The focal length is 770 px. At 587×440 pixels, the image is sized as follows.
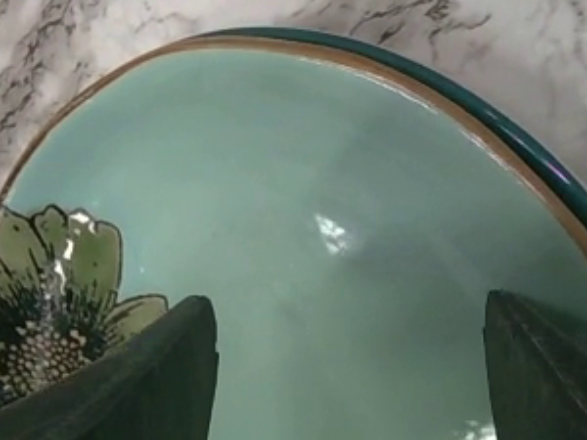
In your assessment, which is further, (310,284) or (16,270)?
(16,270)

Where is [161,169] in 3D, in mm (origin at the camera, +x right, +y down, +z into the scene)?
(-31, -12, 190)

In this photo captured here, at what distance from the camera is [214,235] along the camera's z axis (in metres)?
0.19

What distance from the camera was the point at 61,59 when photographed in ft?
0.78

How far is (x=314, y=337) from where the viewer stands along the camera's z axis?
0.18 m

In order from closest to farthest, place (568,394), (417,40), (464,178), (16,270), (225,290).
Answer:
(568,394) < (464,178) < (417,40) < (225,290) < (16,270)

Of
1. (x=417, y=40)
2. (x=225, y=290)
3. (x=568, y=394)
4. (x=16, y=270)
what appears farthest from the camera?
(x=16, y=270)

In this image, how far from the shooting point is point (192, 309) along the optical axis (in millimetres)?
139

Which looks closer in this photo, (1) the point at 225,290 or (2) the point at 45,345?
(1) the point at 225,290

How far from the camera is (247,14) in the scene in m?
0.19

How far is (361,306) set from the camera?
17.5cm

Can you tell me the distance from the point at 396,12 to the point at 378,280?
0.197 ft

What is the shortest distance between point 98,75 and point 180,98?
67 millimetres

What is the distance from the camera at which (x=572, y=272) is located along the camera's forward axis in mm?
132

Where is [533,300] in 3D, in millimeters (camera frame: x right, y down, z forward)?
(46, 15, 142)

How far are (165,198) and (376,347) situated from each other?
0.06 metres

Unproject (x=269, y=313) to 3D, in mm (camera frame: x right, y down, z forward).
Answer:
(-6, 23, 192)

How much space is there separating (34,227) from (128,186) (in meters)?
0.03

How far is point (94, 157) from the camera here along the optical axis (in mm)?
195

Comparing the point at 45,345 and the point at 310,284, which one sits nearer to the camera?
the point at 310,284

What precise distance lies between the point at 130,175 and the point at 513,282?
99mm

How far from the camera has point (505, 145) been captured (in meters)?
0.13

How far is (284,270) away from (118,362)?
0.252ft
